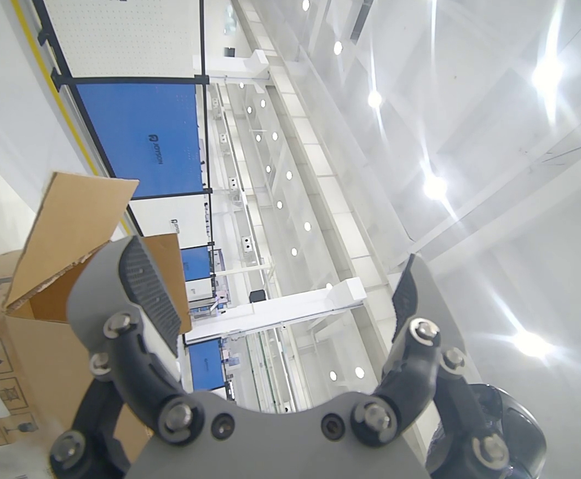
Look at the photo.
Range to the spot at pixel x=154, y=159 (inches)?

Maybe 106 inches.

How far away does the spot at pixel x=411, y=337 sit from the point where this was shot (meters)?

0.08 meters from the camera.

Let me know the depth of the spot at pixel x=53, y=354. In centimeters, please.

It's about 20 centimeters away.

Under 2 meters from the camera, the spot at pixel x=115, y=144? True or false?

false

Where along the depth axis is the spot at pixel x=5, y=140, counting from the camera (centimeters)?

I'd estimate 125 centimeters.

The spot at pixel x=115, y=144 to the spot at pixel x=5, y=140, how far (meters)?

That's roughly 1.27 meters.

